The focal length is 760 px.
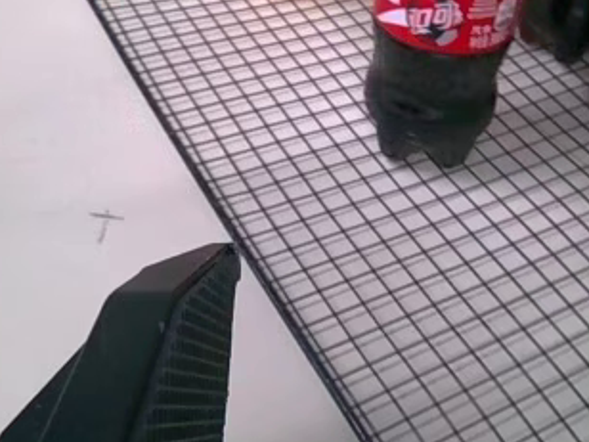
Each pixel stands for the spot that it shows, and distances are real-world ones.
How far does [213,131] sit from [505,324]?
16.5 centimetres

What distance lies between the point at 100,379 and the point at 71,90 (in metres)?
0.334

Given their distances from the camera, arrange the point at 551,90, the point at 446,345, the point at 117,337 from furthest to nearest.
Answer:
the point at 551,90
the point at 446,345
the point at 117,337

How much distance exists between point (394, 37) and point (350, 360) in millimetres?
131

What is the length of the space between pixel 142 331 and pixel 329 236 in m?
0.245

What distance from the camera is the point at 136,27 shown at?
425 millimetres

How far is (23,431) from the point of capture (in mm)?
67

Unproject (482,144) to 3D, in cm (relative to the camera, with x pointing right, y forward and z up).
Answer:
(9.3, 36.4, 3.7)

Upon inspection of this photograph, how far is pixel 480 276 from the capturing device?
0.306 metres

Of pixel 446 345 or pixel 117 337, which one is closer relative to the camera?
pixel 117 337

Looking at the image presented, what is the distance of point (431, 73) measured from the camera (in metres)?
0.308

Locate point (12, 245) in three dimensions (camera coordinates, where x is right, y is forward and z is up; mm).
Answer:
(-111, 311, -10)

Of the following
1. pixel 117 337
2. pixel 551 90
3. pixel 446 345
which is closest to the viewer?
pixel 117 337

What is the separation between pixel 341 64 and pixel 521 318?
18.0 cm

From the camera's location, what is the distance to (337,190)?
1.110 ft

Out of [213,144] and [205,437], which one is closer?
[205,437]

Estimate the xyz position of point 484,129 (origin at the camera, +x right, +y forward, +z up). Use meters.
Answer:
(0.087, 0.341, 0.042)

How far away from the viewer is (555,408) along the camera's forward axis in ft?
0.862

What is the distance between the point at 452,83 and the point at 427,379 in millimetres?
123

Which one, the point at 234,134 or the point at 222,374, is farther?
the point at 234,134

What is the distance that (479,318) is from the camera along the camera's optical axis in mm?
291

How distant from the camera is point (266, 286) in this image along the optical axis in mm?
297

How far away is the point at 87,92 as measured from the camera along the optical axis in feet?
1.251
